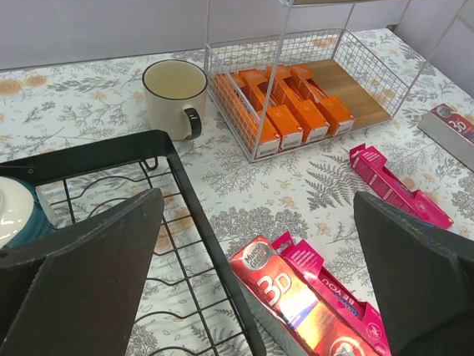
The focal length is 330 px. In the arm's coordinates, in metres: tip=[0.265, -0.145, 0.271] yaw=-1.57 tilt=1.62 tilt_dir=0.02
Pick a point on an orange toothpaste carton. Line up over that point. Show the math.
Orange toothpaste carton: pixel (286, 125)
Where the gripper would land: (211, 339)
Error right in the picture ≈ 0.075 m
Error up in the picture ≈ 0.279 m
Picture right, in the arm's axes = (cos(yaw), sin(yaw)) = (cos(-1.57), sin(-1.57)) = (0.001, -1.000)
Picture up, in the arm's axes = (-sin(yaw), cos(yaw)) = (1.000, 0.001)
Move = error right × picture right + error up × picture up = 0.075 × (0.001, -1.000) + 0.279 × (1.000, 0.001) = (0.279, -0.075) m
Target = tip + move = (0.265, -0.145) + (0.279, -0.075) = (0.544, -0.220) m
Length of the move = √(0.279² + (-0.075)²) = 0.289 m
Lined up already (within 0.02 m)? 0.289 ≥ 0.02, so no
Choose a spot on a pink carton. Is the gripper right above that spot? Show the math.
Pink carton: pixel (368, 161)
Where the gripper would land: (211, 339)
Error right in the picture ≈ 0.205 m
Error up in the picture ≈ 0.246 m
Picture right, in the arm's axes = (cos(yaw), sin(yaw)) = (cos(-1.57), sin(-1.57)) = (0.001, -1.000)
Picture up, in the arm's axes = (-sin(yaw), cos(yaw)) = (1.000, 0.001)
Move = error right × picture right + error up × picture up = 0.205 × (0.001, -1.000) + 0.246 × (1.000, 0.001) = (0.246, -0.205) m
Target = tip + move = (0.265, -0.145) + (0.246, -0.205) = (0.511, -0.350) m
Length of the move = √(0.246² + (-0.205)²) = 0.320 m
Lined up (within 0.02 m)? 0.320 ≥ 0.02, so no
